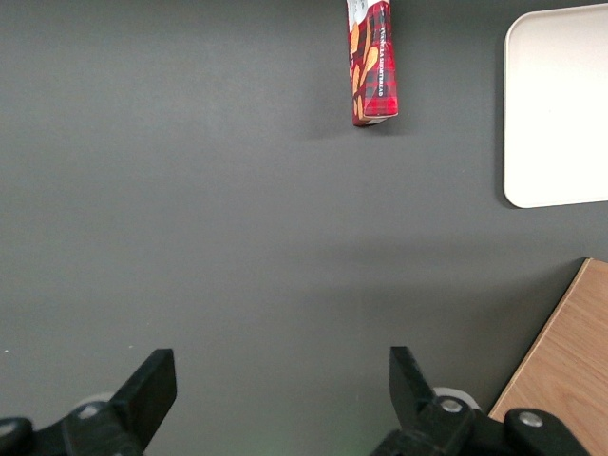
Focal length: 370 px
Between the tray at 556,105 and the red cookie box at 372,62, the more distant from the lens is the tray.
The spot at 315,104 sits 52.7 centimetres from the camera.
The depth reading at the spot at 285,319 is 59.5 centimetres.
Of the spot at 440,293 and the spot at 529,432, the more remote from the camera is the spot at 440,293.
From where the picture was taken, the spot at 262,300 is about 58.9 centimetres away.
